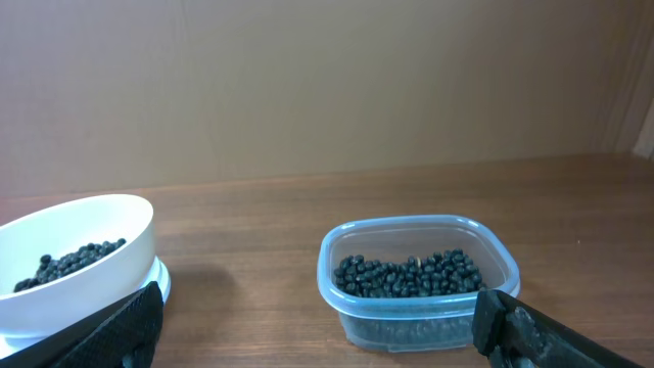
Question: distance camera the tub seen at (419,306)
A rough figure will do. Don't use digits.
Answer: nine inches

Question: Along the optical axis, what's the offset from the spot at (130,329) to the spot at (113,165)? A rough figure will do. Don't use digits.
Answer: twenty-two inches

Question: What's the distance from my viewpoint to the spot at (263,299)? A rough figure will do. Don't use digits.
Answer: fourteen inches

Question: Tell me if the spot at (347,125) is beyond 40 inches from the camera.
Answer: no

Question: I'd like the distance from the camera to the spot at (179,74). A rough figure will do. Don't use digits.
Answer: twenty-two inches

